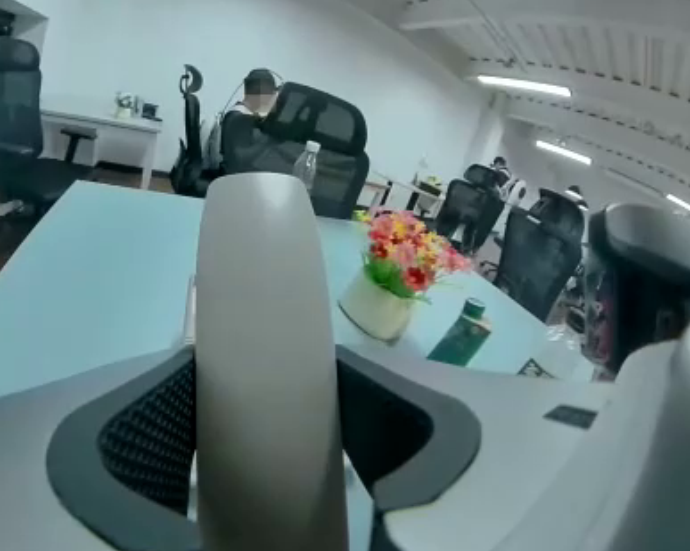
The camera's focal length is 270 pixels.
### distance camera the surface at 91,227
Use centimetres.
33.4 cm

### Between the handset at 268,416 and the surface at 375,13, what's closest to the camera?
the handset at 268,416

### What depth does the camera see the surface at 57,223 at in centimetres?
29.0 cm

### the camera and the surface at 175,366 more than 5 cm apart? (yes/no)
yes

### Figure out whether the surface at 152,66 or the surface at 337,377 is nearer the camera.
the surface at 337,377

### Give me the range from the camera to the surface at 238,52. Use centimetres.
196.0 cm

